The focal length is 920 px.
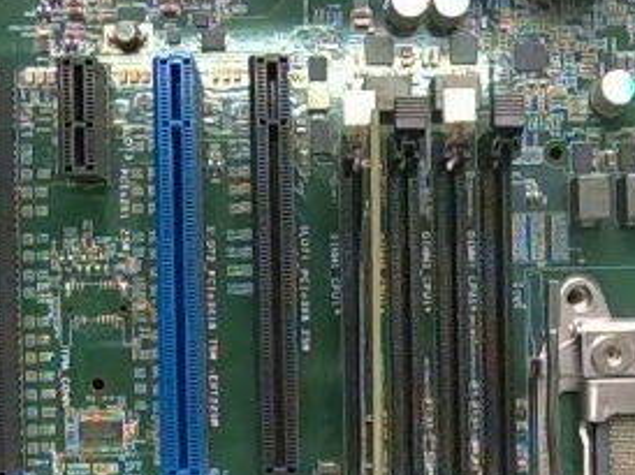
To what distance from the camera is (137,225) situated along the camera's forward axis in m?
0.204

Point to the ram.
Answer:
[376, 327]

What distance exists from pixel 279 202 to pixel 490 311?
52 millimetres

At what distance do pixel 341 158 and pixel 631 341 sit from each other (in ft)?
0.248

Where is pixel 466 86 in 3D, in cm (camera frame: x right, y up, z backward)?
(3.1, 3.1, -19.0)

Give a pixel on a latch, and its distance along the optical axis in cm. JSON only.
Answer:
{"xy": [362, 107], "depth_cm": 18.7}

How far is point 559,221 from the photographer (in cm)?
20.5

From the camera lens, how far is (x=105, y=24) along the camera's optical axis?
208 mm

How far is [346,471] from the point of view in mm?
200

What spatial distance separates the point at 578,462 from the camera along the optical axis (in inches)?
7.86

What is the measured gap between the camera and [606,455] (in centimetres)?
19.9

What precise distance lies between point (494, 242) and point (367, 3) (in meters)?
0.061

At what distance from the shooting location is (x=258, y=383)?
19.9 centimetres

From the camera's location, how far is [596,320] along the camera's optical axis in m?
0.202

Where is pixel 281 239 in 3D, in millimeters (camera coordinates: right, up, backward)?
(-8, -1, -201)

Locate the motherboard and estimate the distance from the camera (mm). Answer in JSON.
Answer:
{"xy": [82, 371], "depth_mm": 202}

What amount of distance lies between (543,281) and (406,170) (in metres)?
0.040
